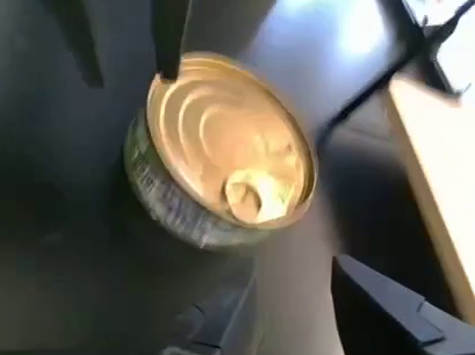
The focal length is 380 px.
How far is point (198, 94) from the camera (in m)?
0.160
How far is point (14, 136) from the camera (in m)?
0.141
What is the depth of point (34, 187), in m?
0.137
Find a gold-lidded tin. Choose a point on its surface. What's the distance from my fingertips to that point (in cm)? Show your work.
Where the fingertips would meet: pixel (300, 270), depth ≈ 10.9 cm
Gold-lidded tin: pixel (220, 157), depth ≈ 15.5 cm
Ahead = object depth - fingertip depth = 15.5 - 10.9 = 4.6 cm
Right of the fingertips ≈ -2.9 cm
Down from the fingertips ≈ -3.9 cm
Distance = √(ahead² + right² + down²) = √(4.6² + (-2.9)² + (-3.9)²) = 6.7 cm
